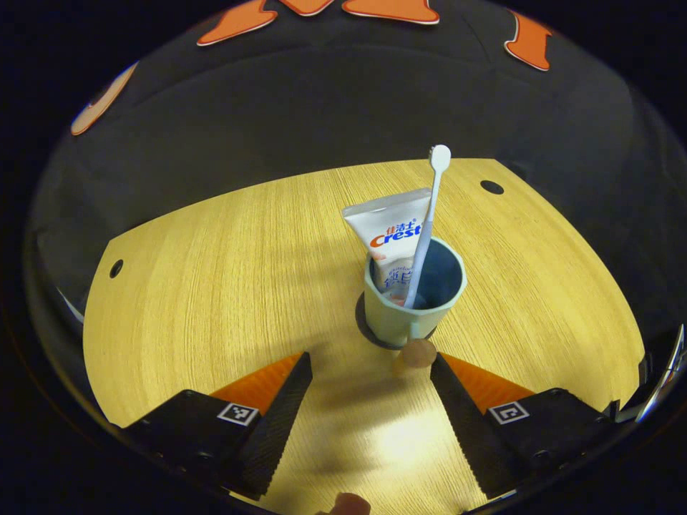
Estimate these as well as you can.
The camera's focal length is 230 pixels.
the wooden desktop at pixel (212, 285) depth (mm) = 268
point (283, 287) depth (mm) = 259
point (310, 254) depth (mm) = 290
